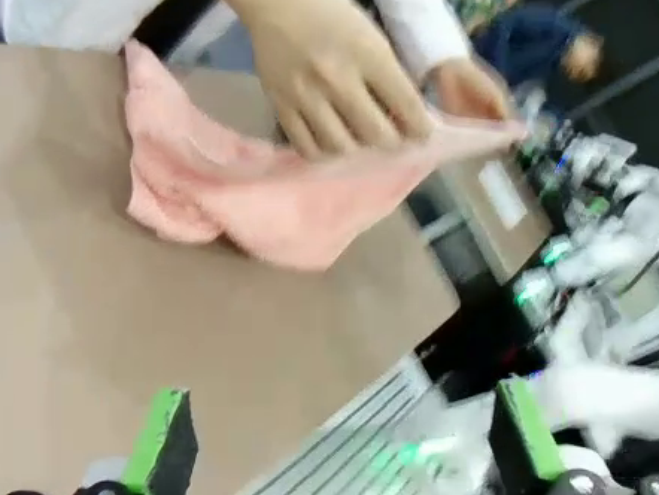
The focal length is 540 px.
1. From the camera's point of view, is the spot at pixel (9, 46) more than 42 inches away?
Nope
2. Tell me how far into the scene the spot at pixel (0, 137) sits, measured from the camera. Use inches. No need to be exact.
20 inches or so.
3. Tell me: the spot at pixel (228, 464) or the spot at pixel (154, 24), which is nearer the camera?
The spot at pixel (228, 464) is nearer the lens.
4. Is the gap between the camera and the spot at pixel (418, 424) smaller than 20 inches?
Nope
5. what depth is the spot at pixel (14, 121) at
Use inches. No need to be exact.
21 inches.
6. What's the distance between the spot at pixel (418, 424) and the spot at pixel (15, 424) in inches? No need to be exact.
Looks like 32 inches.
